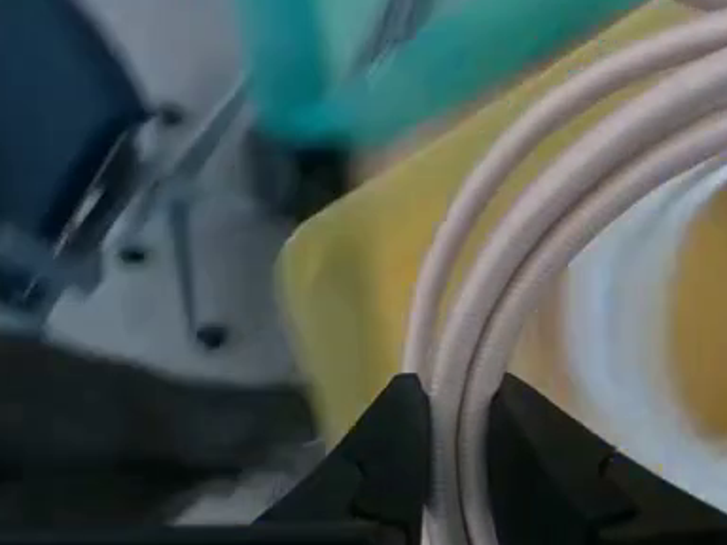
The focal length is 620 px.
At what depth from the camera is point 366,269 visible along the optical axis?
10.79 inches

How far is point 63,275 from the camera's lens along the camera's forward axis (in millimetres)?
1006

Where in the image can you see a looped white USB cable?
[576, 120]

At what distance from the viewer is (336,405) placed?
0.25 m

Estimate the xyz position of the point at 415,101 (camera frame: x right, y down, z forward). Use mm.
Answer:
(23, -74, 266)

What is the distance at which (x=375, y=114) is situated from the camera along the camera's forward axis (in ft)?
0.87

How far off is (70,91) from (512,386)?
104.8 centimetres

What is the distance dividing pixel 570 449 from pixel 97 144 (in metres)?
1.00

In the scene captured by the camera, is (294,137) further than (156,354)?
No

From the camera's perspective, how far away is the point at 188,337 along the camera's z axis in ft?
5.12

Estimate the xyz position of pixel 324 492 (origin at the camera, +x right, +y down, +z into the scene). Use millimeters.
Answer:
(-4, 23, 63)

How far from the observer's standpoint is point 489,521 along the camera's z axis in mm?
91

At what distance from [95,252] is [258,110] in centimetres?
94.5

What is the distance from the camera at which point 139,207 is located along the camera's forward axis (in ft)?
4.00

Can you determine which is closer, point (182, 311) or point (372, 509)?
point (372, 509)

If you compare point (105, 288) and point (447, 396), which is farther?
point (105, 288)

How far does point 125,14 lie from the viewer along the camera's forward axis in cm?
184.9

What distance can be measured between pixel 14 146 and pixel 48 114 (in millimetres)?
95
